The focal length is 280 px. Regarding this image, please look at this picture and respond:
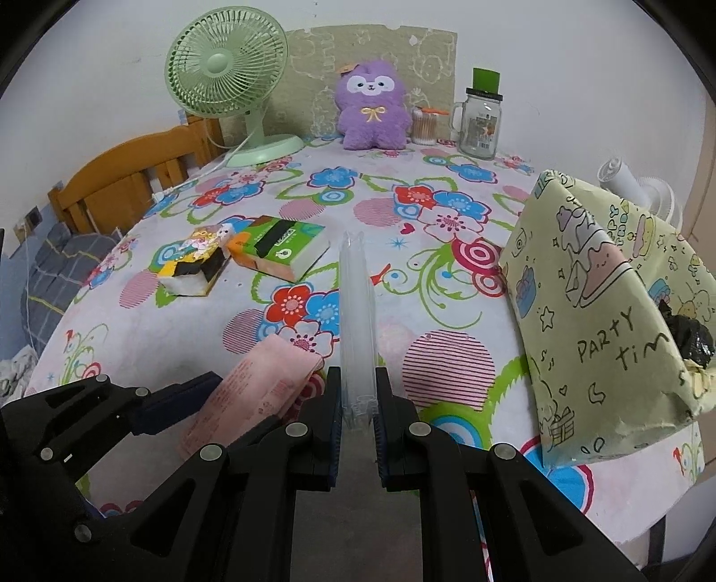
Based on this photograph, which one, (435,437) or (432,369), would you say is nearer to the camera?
(435,437)

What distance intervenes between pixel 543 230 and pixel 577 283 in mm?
48

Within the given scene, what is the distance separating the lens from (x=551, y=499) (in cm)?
4.3

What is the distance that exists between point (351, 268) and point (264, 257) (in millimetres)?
96

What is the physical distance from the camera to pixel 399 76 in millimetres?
445

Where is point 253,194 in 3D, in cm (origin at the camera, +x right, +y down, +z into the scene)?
(-14.2, -15.7, 34.2)

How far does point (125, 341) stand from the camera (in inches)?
6.93

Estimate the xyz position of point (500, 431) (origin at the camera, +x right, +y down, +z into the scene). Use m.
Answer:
(0.080, 0.069, 0.127)

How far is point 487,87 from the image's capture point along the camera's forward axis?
1.121 feet

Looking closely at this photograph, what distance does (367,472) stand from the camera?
4.68 inches

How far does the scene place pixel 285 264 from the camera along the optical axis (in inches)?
7.76

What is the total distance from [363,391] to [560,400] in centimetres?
10.1

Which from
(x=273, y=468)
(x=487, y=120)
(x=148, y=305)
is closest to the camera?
(x=273, y=468)

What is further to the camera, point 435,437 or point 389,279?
point 389,279

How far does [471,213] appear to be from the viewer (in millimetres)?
283

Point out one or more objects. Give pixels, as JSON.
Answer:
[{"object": "clear plastic sleeve", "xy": [356, 314]}]

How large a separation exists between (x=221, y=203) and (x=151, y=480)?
1.120ft

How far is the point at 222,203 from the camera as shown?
332 millimetres
